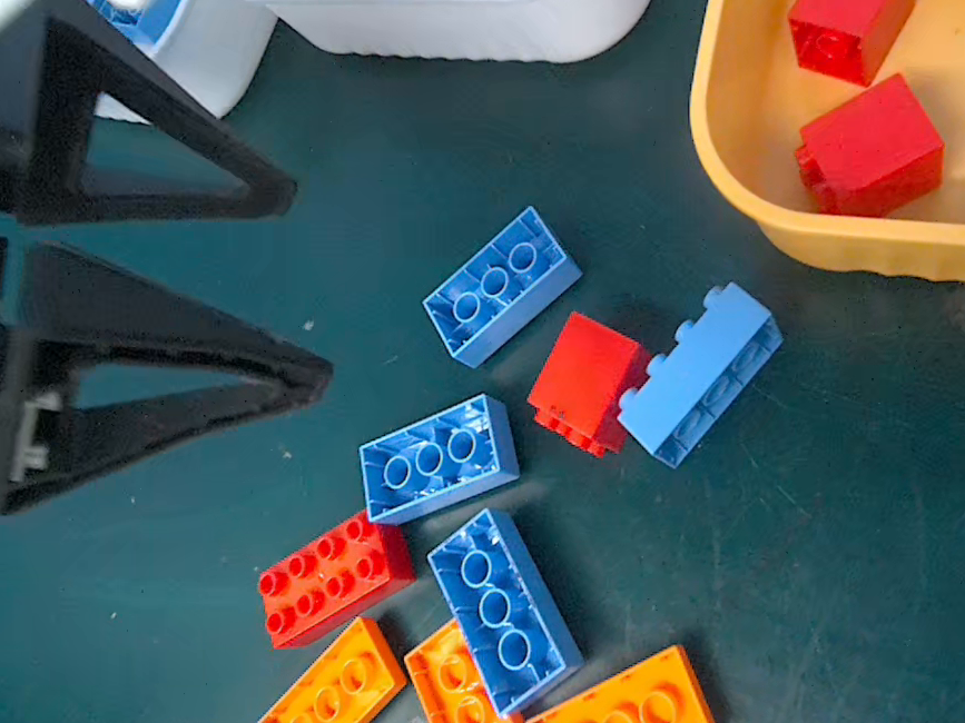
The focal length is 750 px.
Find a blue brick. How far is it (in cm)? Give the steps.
Location: (696, 379)
Endpoints: (639, 442), (758, 302)
Apparent span = sqrt((758 - 639)**2 + (442 - 302)**2) = 184 px
True span ~ 6.4 cm
Depth = focal length * true span / apparent span = 750 * 6.4 / 184 = 26.1 cm
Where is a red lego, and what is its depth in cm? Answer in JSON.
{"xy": [874, 148], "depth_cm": 27.4}
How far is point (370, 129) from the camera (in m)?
0.42
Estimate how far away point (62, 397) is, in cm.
18.2
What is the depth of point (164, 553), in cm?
38.8
